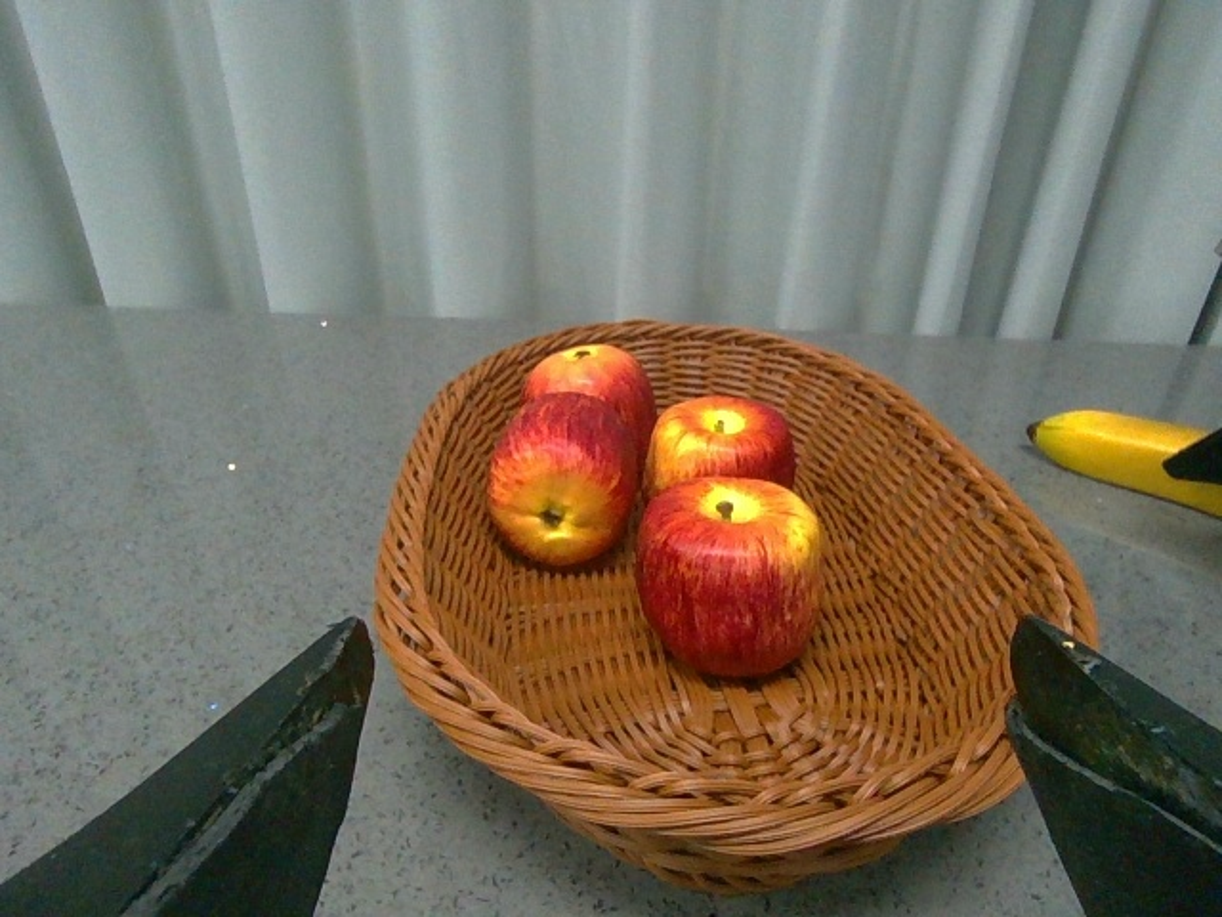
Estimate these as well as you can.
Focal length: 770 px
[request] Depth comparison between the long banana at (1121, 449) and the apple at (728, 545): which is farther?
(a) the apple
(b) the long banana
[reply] (b)
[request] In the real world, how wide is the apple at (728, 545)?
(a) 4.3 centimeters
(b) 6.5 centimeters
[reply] (b)
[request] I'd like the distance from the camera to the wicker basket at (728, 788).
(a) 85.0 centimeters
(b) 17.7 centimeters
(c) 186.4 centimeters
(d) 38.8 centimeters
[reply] (b)
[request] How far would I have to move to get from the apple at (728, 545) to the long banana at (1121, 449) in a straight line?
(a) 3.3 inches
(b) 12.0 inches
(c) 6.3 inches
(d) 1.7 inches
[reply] (b)
